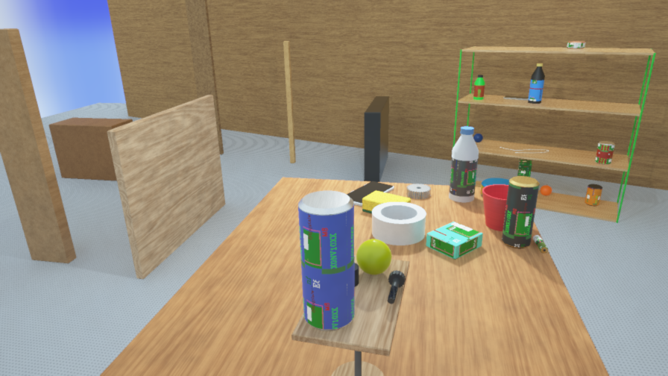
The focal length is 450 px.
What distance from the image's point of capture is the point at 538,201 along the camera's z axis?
2636mm

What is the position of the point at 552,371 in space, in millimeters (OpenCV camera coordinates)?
(279, 235, 576)

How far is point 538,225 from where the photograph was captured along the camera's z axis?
2364 mm

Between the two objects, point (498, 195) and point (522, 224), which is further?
point (498, 195)

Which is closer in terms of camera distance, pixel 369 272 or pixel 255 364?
pixel 369 272

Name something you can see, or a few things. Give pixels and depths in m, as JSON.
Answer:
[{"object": "bottle", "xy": [464, 167], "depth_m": 1.068}, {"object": "can", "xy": [327, 259], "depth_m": 0.420}, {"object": "phone", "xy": [368, 189], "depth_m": 1.169}]

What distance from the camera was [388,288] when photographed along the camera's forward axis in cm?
52.2

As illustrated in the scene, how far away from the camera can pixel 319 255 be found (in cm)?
41.9

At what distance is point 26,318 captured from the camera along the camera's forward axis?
1711 mm

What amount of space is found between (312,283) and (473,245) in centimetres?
52.2

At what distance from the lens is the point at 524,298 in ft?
2.375

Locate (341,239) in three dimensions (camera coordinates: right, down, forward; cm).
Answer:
(0.7, 4.7, 41.7)

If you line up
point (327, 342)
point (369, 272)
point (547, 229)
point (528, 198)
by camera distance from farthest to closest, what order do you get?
point (547, 229) → point (528, 198) → point (369, 272) → point (327, 342)

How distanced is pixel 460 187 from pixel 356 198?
0.252m

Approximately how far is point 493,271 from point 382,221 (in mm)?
227

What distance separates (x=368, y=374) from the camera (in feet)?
1.862

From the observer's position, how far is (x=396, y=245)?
35.40 inches

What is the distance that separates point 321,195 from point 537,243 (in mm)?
607
